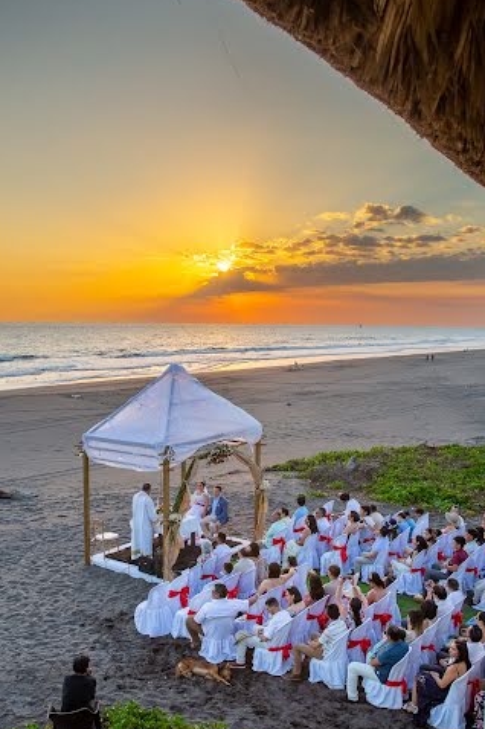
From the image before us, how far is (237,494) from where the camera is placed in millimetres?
17599

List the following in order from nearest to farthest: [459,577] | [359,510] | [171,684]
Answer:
[171,684], [459,577], [359,510]

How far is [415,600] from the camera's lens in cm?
1064

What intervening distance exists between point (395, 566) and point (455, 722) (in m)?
3.83

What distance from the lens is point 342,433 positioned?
27.6m

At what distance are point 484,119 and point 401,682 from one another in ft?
22.0

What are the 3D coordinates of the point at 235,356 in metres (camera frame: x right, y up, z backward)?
(-0.77, 0.87, -77.15)

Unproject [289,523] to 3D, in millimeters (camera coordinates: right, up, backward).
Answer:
(819, -2811, -12173)

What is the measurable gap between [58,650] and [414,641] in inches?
179

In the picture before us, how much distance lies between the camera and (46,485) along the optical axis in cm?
1853

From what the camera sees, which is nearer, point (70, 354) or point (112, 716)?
point (112, 716)

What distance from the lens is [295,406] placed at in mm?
35082

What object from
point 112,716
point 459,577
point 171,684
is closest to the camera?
point 112,716

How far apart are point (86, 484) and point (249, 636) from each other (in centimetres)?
501

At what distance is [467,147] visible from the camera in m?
2.68

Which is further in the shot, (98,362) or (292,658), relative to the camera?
(98,362)

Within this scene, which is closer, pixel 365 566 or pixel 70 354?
pixel 365 566

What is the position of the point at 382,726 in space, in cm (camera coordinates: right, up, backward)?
(147, -381, -717)

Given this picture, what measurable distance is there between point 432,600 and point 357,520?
3.36 m

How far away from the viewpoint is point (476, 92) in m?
2.33

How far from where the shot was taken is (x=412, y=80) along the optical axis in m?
2.27

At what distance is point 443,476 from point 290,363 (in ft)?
155

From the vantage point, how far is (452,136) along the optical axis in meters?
2.60
